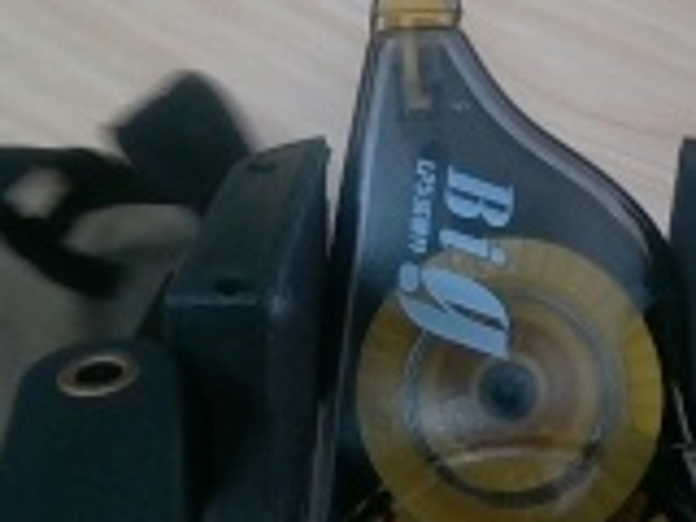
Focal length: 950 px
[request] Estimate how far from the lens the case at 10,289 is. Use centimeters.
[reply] 23 cm
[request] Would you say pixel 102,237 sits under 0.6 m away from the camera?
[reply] Yep
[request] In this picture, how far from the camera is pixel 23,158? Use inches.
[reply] 8 in
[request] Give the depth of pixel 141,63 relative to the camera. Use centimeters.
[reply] 30 cm
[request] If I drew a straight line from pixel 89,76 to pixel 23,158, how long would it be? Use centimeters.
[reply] 10 cm
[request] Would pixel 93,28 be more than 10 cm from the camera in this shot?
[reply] Yep
